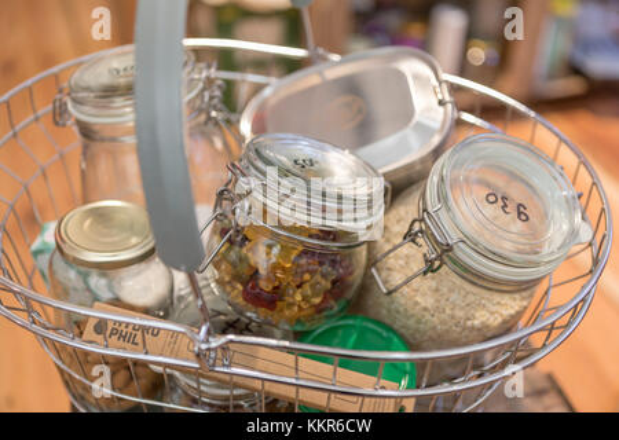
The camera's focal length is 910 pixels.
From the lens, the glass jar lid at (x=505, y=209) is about 0.558 m away.
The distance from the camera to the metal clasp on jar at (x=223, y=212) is 0.514 m.
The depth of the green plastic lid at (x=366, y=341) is 0.575 m.
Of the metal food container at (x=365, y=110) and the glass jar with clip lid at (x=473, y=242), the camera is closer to the glass jar with clip lid.
